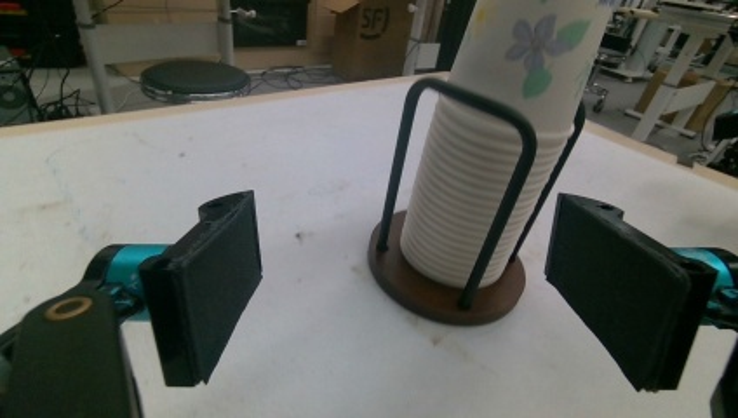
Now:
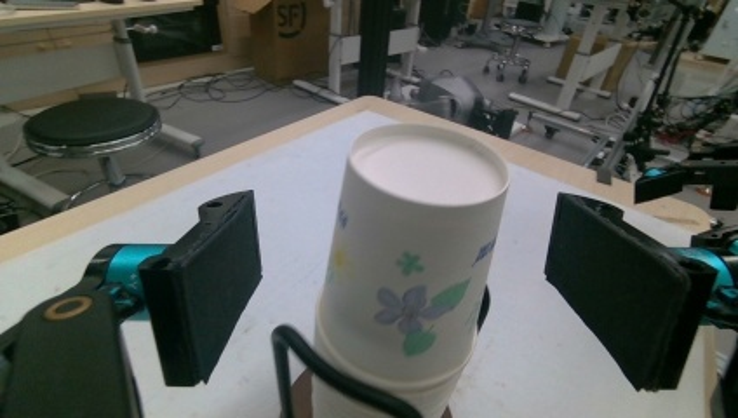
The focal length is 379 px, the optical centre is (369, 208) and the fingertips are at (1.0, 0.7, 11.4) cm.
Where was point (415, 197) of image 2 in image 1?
out of view
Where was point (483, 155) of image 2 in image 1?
out of view
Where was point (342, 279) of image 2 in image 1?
[480, 32]
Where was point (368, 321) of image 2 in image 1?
[498, 62]
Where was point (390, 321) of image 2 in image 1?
[519, 56]
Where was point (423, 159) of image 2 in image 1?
out of view
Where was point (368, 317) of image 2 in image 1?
[499, 58]
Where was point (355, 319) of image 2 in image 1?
[486, 66]
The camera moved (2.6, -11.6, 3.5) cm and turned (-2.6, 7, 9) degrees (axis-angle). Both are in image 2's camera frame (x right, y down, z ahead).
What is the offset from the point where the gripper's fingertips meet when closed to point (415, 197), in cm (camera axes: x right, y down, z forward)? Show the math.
In image 1: out of view, so can't triangulate
Depth ~ 11.3 cm
Right of the camera = (x - centre x) * depth / focal length = (415 - 369) * 11.3 / 379 = 1.4 cm
Down from the camera = (y - centre y) * depth / focal length = (197 - 208) * 11.3 / 379 = -0.3 cm
Offset = (right, down, depth) - fingertips = (1.4, -0.3, 11.3) - (1.0, 0.7, 11.4) = (0.4, -1.0, -0.1) cm
If I closed now, would that point be between the fingertips? maybe
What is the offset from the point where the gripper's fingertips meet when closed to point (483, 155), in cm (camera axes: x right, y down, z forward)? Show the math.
In image 1: out of view, so can't triangulate
Depth ~ 14.1 cm
Right of the camera = (x - centre x) * depth / focal length = (483 - 369) * 14.1 / 379 = 4.2 cm
Down from the camera = (y - centre y) * depth / focal length = (155 - 208) * 14.1 / 379 = -2.0 cm
Offset = (right, down, depth) - fingertips = (4.2, -2.0, 14.1) - (1.0, 0.7, 11.4) = (3.2, -2.7, 2.7) cm
If I closed now, would that point be between the fingertips? no
